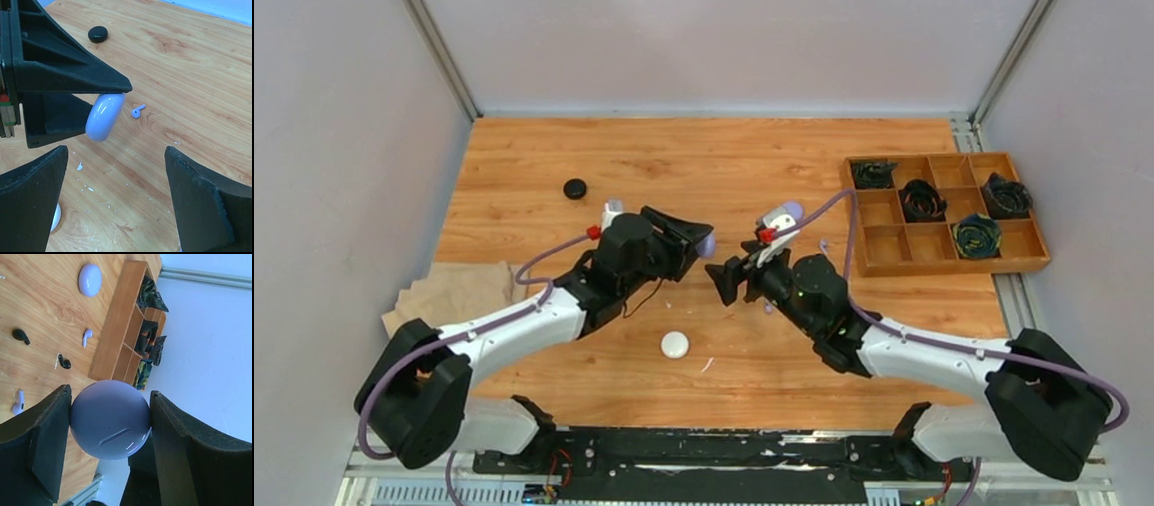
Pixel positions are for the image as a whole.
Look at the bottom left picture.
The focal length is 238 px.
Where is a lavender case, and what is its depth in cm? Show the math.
Position in the image: (108, 420)
Endpoints: (69, 420), (149, 420)
Size in the image = 149 - 69 = 80 px
Physical size ≈ 4.6 cm
Distance from the camera = focal length × physical size / size in the image = 238 × 4.6 / 80 = 13.7 cm
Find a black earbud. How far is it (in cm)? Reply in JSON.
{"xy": [21, 336], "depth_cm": 27.7}
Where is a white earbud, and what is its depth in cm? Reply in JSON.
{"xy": [87, 336], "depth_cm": 42.3}
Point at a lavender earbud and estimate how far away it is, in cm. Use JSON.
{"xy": [19, 401], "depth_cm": 30.9}
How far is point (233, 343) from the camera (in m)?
0.733
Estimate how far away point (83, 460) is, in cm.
58.3
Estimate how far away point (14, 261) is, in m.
0.248
